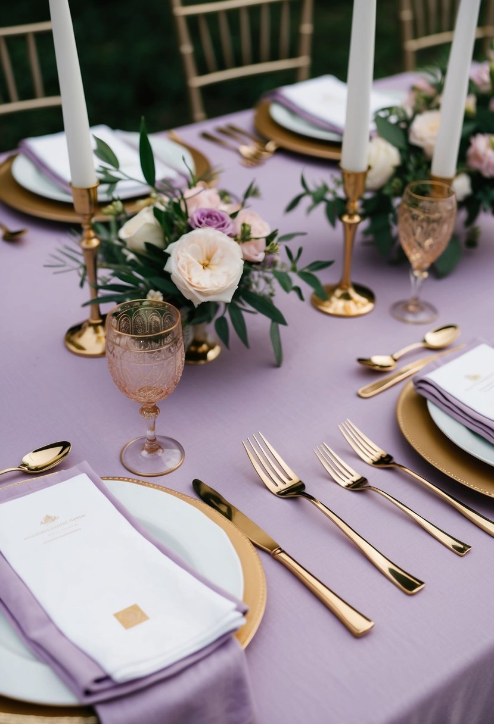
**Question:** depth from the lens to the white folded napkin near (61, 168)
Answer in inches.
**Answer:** ~55.5 in

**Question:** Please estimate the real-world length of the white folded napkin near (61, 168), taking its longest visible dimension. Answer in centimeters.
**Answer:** ~20.1 cm

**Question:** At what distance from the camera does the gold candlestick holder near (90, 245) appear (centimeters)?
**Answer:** ~115.9 cm

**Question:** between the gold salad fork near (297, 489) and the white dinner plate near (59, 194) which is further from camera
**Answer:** The white dinner plate

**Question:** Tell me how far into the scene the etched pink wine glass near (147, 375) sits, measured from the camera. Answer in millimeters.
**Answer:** ~986 mm

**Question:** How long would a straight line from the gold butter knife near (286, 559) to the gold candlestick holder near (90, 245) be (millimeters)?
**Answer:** ~402 mm

